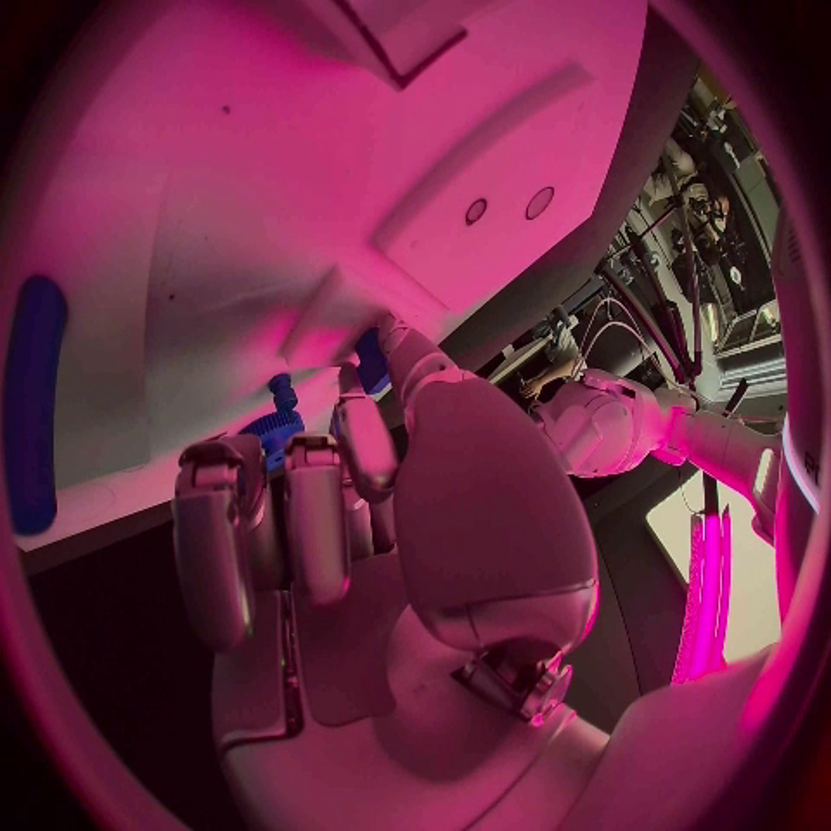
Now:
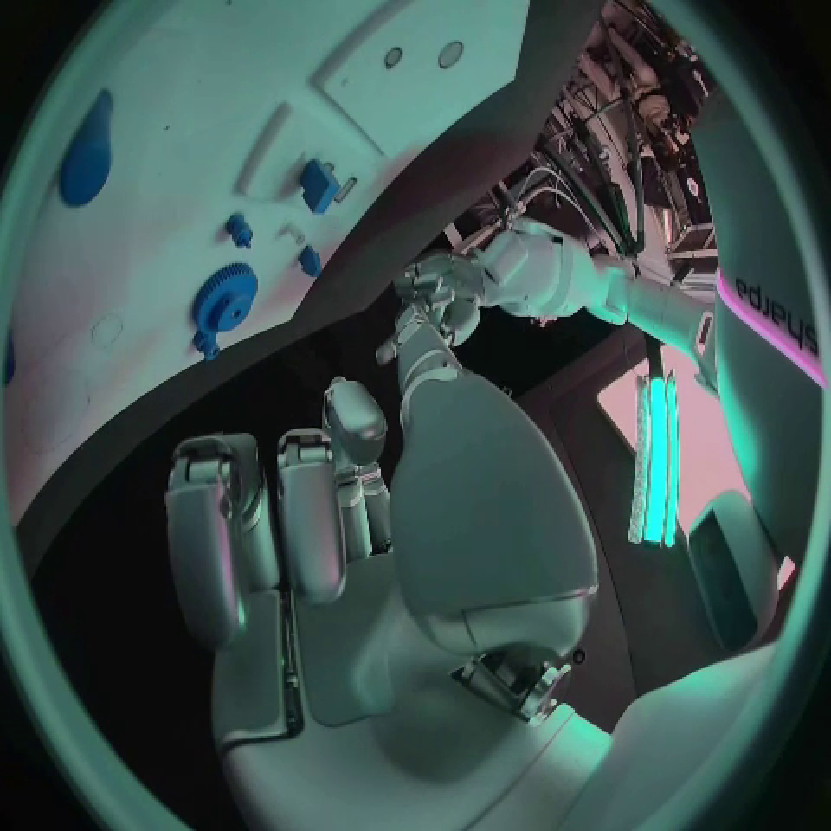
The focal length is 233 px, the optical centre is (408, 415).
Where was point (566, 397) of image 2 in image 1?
[613, 515]
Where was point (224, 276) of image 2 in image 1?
[266, 427]
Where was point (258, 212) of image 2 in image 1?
[304, 374]
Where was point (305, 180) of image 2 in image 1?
[358, 354]
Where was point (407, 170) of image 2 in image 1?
[472, 317]
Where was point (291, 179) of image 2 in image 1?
[343, 348]
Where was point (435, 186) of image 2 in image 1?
[497, 324]
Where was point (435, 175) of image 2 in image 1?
[498, 316]
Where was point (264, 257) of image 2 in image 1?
[311, 404]
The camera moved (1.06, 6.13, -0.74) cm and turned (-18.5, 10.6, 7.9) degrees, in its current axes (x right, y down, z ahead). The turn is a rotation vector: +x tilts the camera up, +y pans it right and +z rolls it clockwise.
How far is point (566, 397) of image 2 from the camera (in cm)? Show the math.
In image 1: (613, 515)
Lens distortion: too large to triangulate
Depth by eye ≈ 230.8 cm
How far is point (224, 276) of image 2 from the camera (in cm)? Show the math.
In image 1: (266, 427)
Lens distortion: too large to triangulate
Depth by eye ≈ 13.0 cm
